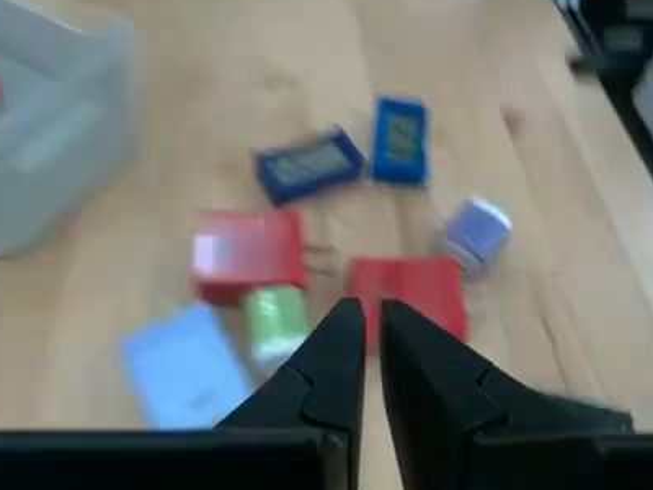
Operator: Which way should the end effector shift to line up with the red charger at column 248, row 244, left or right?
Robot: left
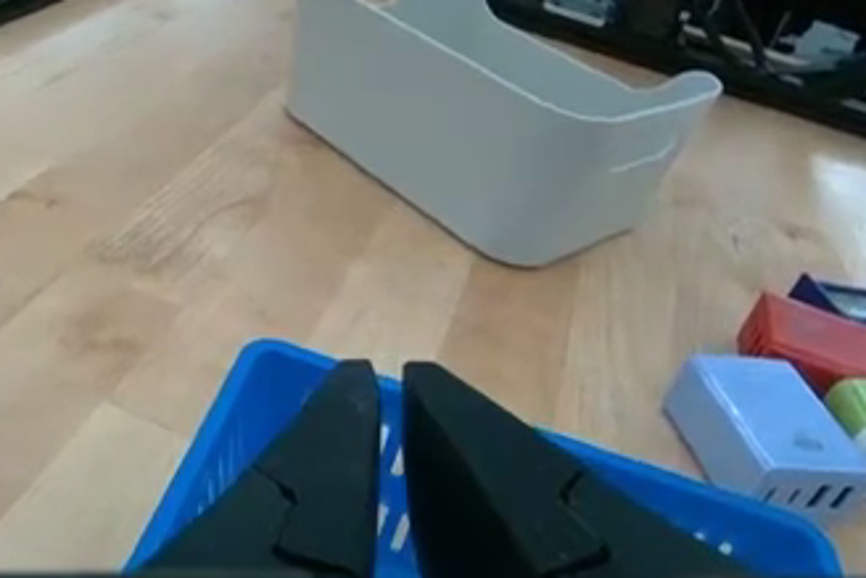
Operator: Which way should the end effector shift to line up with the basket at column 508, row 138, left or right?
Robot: right
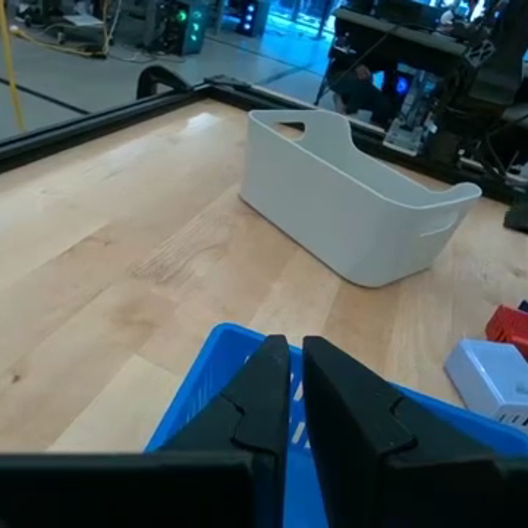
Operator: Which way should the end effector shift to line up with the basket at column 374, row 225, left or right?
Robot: right
